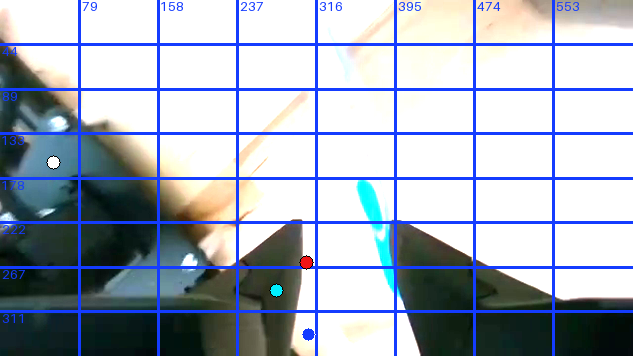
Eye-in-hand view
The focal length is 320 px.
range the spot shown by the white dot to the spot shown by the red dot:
17 centimeters
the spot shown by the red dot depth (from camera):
20 centimeters
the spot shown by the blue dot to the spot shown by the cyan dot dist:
18 centimeters
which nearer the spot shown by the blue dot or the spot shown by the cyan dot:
the spot shown by the cyan dot
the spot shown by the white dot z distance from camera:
19 centimeters
